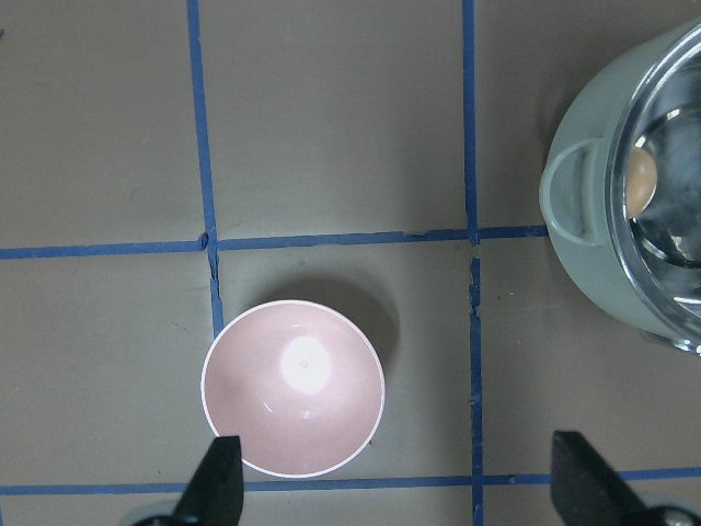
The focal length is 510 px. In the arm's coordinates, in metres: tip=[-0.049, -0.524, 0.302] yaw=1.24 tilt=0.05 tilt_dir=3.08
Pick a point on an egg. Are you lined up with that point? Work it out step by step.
Egg: pixel (641, 181)
Where the gripper would land: (374, 306)
Gap right in the picture ≈ 0.197 m
Gap up in the picture ≈ 0.103 m
Picture right, in the arm's axes = (cos(yaw), sin(yaw)) = (cos(1.24), sin(1.24)) = (0.325, 0.946)
Picture up, in the arm's axes = (-sin(yaw), cos(yaw)) = (-0.946, 0.325)
Move = gap right · picture right + gap up · picture up = 0.197 · (0.325, 0.946) + 0.103 · (-0.946, 0.325) = (-0.033, 0.220) m
Target = tip + move = (-0.049, -0.524) + (-0.033, 0.220) = (-0.082, -0.304) m
Distance to move = √((-0.033)² + 0.220²) = 0.222 m
Lined up (within 0.02 m)? 0.222 ≥ 0.02, so no
